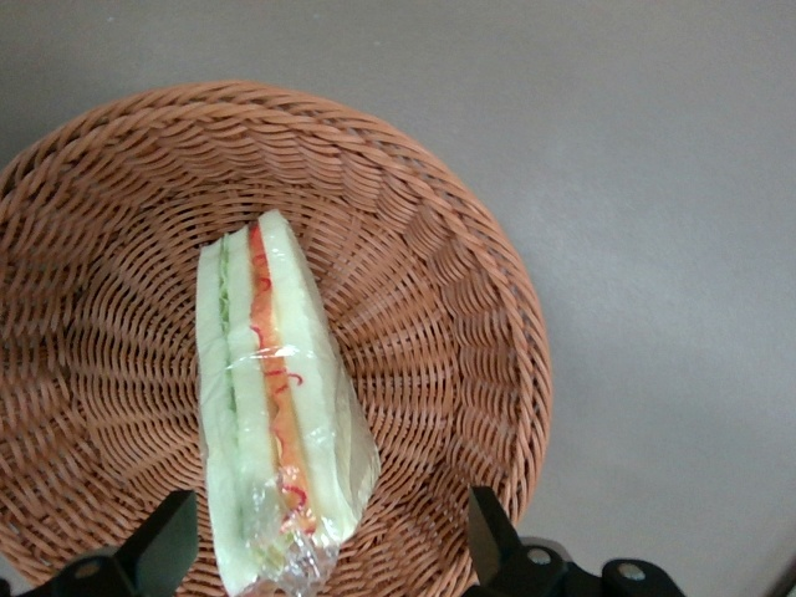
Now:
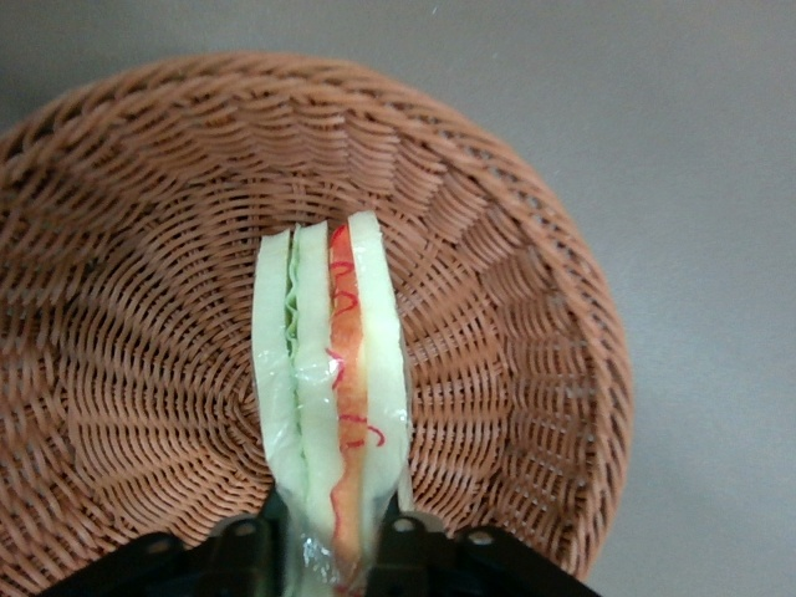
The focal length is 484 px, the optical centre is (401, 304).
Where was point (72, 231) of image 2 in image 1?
[55, 267]
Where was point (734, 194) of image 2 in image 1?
[620, 119]
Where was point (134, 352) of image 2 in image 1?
[128, 358]
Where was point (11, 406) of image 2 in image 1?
[38, 421]
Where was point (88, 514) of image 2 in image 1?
[121, 502]
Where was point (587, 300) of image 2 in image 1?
[482, 237]
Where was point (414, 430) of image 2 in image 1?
[373, 381]
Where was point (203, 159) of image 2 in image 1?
[146, 185]
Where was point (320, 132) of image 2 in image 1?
[232, 142]
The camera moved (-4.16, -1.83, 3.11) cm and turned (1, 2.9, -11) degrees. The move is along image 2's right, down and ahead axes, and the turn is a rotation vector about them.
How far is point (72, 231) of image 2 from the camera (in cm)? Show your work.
Match in image 1: (55, 267)
Lens distortion: small
Without the rotation = (55, 267) rotated by (-1, -2.9, 11) degrees = (31, 204)
Shift in x = 31 - 72 = -41 px
Pixels from centre = 31 - 401 = -370 px
Depth = (focal length * move right - pixels from centre * move ahead) / shift = (484 * (-4.16) - (-370) * 3.11) / (-41) = (-2013.44 - (-1150.7)) / (-41) = -862.74 / (-41) = 21.0 cm
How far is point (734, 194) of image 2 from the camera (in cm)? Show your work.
Match in image 1: (620, 119)
Lens distortion: small
Without the rotation = (620, 119) rotated by (-1, -2.9, 11) degrees = (619, 174)
Shift in x = 619 - 734 = -115 px
Pixels from centre = 619 - 401 = 218 px
Depth = (focal length * move right - pixels from centre * move ahead) / shift = (484 * (-4.16) - 218 * 3.11) / (-115) = (-2013.44 - 677.98) / (-115) = -2691.42 / (-115) = 23.4 cm
